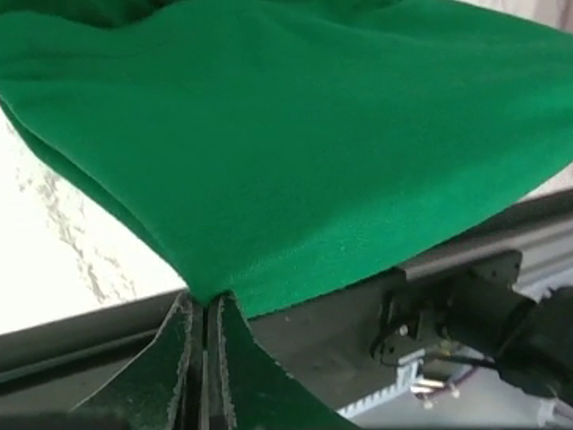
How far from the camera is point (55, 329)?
327mm

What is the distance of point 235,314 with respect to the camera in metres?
0.12

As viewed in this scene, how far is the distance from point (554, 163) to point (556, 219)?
1.703ft

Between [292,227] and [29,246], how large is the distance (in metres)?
0.20

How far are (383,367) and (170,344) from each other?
0.47 meters

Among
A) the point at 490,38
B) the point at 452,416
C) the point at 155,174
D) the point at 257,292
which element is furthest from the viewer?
the point at 452,416

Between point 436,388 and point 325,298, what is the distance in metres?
0.22

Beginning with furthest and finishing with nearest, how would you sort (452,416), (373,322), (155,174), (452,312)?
(452,416)
(452,312)
(373,322)
(155,174)

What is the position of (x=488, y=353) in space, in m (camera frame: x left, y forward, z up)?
(-0.170, 0.541, -0.118)

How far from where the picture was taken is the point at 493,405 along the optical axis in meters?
0.73

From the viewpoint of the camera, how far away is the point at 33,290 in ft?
1.02

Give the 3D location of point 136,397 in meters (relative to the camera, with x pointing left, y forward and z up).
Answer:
(0.020, 0.081, -0.025)

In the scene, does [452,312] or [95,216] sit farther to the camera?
[452,312]

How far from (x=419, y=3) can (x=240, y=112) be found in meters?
0.13

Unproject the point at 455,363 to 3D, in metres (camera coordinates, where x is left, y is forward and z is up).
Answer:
(-0.161, 0.610, -0.142)

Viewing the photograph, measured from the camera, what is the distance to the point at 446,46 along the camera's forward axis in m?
0.25

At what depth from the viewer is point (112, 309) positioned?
0.35 metres

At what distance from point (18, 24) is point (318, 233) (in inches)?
6.09

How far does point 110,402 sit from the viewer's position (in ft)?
0.26

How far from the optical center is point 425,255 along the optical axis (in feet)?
1.80

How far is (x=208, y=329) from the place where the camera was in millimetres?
115

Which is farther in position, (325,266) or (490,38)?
(490,38)

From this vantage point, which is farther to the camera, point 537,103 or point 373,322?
point 373,322
